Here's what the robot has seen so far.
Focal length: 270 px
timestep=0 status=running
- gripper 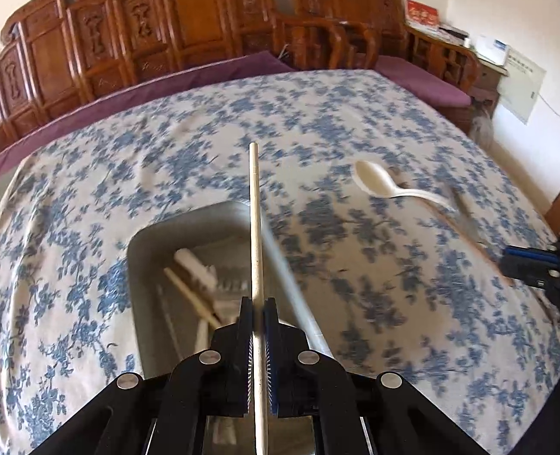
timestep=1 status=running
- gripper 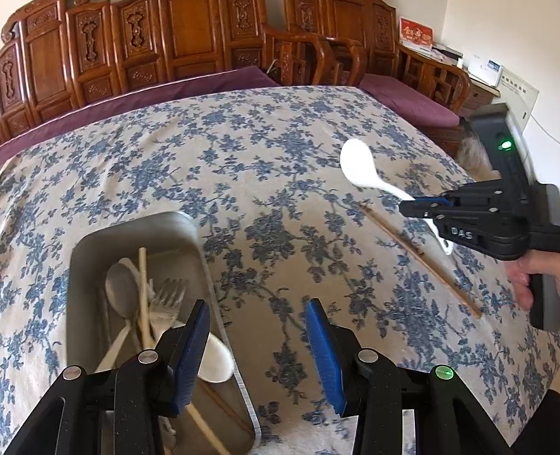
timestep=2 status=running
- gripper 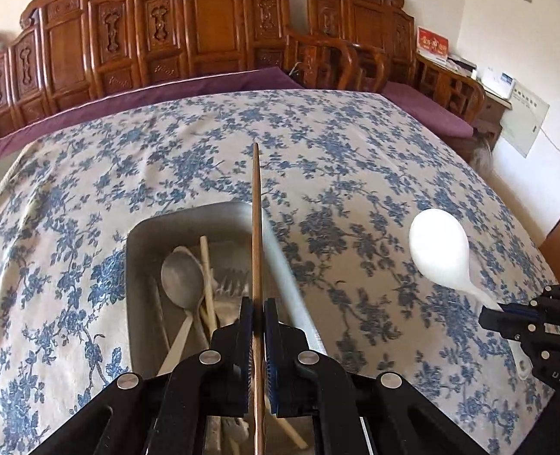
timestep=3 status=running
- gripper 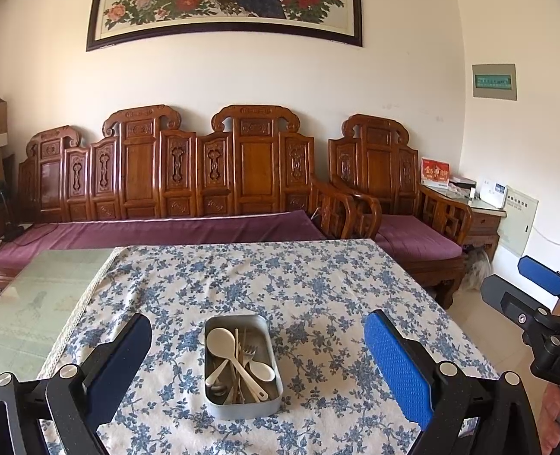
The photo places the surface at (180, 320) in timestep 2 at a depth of twenty-one centimetres.
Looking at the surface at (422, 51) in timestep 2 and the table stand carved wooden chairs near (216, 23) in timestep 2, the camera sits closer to the table stand carved wooden chairs near (216, 23) in timestep 2.
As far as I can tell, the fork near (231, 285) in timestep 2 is twenty-three centimetres from the camera.
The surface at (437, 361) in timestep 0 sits nineteen centimetres from the camera.
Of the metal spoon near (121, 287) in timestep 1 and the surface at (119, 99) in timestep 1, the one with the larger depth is the surface at (119, 99) in timestep 1.
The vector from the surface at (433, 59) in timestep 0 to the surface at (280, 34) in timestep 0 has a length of eighty-three centimetres.
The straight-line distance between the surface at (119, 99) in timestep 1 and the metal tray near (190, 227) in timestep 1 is one hundred three centimetres.
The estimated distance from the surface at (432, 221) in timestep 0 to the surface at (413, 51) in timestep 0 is one hundred forty-six centimetres.
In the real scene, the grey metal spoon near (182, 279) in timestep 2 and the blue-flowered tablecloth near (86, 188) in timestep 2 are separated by twenty-five centimetres, point to point.
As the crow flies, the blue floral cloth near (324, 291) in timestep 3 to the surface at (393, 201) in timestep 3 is one hundred twenty-six centimetres.
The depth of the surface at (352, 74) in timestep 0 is sixty-two centimetres.
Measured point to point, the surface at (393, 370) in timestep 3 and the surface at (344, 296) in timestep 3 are sixty-three centimetres apart.
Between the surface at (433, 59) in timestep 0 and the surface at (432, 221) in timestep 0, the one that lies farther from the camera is the surface at (433, 59) in timestep 0.
